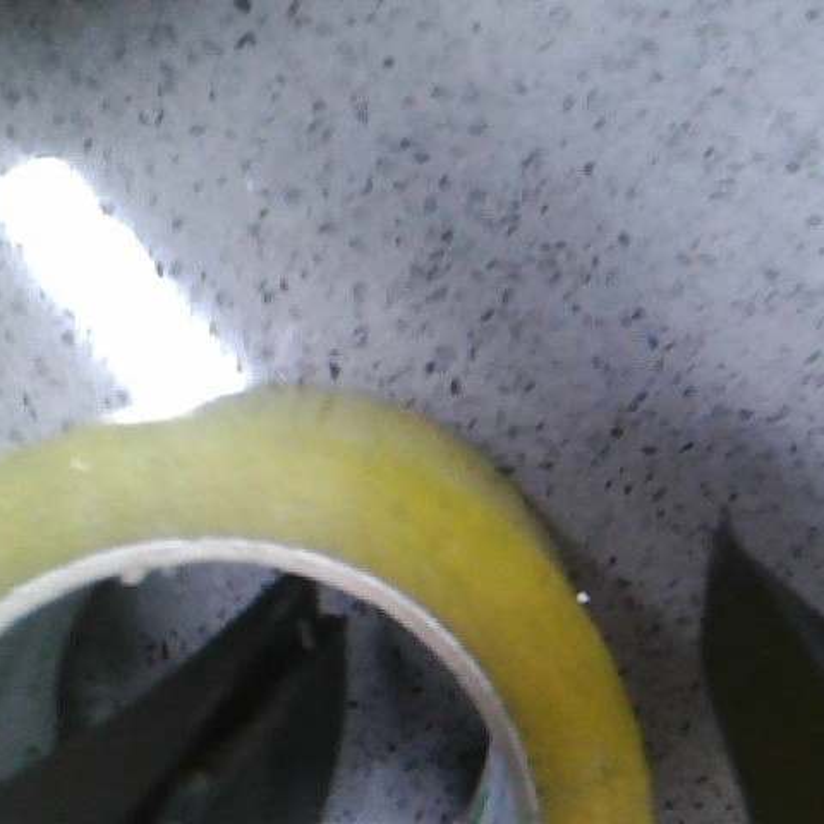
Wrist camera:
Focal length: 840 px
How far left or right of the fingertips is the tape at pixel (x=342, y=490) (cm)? left 2.2 centimetres
